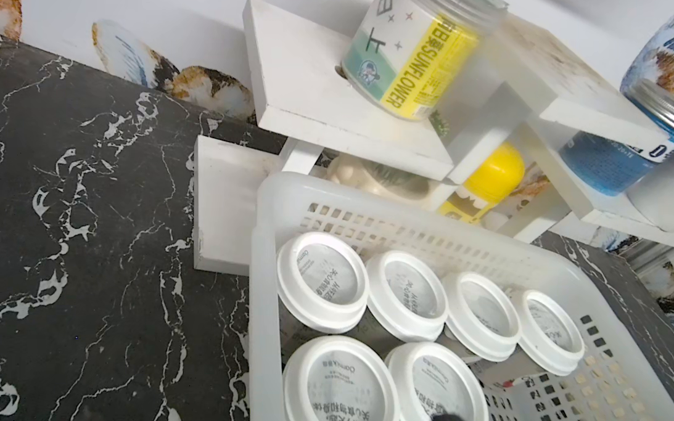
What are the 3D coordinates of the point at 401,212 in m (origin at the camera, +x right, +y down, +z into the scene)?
(0.049, 0.001, 0.348)

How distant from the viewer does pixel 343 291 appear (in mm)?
295

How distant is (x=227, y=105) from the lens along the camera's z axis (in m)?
0.51

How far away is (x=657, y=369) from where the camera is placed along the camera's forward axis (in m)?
0.62

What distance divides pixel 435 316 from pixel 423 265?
0.133ft

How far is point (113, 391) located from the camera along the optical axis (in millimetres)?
250

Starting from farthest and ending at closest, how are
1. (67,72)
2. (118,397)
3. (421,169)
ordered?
(67,72) > (421,169) > (118,397)

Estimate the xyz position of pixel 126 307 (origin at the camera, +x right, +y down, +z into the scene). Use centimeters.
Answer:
(-15.6, 6.7, 28.6)

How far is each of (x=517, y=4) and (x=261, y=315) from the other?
444 millimetres

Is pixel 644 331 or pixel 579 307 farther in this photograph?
pixel 644 331

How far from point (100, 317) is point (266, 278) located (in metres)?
0.13

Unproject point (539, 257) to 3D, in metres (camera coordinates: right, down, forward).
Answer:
(0.180, 0.039, 0.415)

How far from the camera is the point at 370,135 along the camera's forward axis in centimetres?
28.2

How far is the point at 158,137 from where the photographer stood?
409 millimetres

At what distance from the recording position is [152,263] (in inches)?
12.57

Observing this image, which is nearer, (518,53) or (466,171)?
(518,53)

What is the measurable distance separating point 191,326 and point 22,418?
11.8 centimetres

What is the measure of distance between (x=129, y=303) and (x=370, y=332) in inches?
7.09

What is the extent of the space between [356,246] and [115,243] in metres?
0.20

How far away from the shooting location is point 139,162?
1.234ft

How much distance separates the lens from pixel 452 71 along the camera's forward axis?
0.30m

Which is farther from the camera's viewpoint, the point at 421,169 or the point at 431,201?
the point at 431,201

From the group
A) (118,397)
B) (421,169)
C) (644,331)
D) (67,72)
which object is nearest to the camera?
(118,397)
